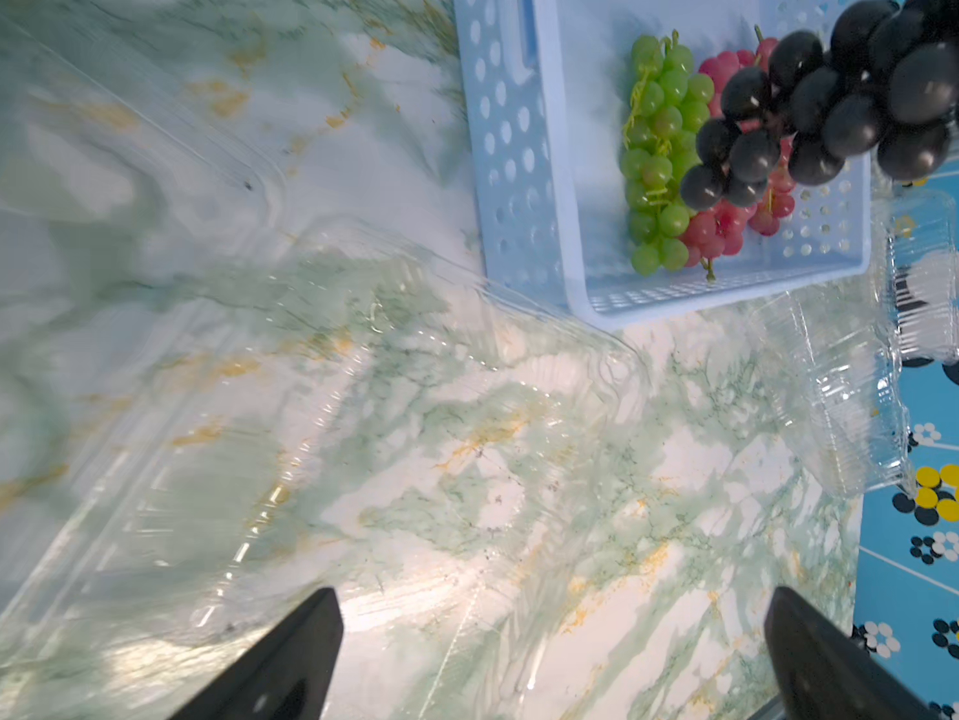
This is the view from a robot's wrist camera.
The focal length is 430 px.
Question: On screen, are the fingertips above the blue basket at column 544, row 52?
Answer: no

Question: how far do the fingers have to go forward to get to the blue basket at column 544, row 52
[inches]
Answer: 5.3

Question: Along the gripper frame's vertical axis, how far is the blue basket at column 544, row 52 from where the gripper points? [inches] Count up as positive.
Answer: 4.4

